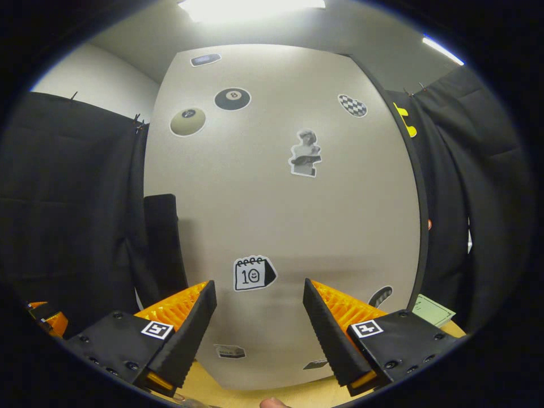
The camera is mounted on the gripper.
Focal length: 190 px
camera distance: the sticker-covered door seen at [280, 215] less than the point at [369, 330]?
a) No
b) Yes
a
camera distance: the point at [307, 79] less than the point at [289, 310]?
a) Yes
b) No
b
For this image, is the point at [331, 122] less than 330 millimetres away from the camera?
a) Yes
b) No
a
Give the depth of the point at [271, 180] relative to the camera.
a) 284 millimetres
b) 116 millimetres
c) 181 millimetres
c
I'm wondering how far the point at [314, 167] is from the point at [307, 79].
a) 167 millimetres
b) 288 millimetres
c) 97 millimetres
a
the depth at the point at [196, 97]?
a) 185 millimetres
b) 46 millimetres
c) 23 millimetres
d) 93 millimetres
a
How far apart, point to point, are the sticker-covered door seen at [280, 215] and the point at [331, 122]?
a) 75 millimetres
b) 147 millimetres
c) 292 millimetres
b
